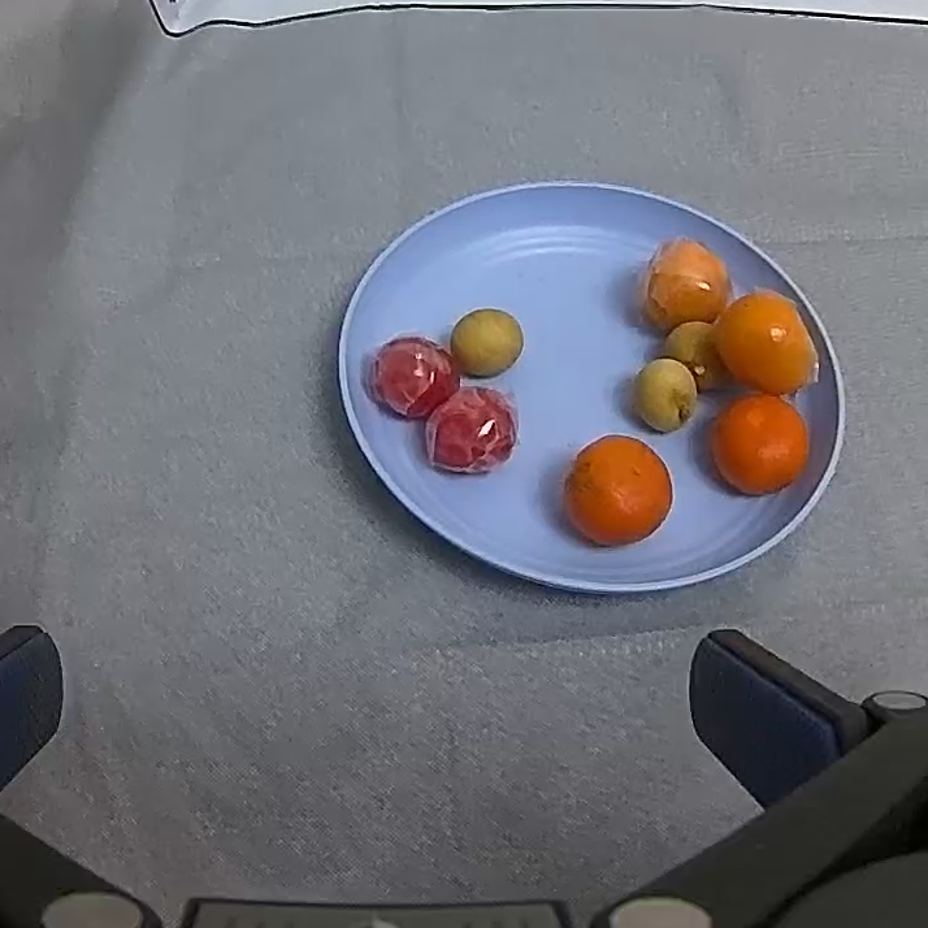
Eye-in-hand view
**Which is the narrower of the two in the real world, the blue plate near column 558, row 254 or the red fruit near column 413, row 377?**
red fruit

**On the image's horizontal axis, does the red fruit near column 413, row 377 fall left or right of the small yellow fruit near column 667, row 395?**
left

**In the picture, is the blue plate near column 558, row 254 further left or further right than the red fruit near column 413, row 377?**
right

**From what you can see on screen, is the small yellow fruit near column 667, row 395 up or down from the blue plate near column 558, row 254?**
down

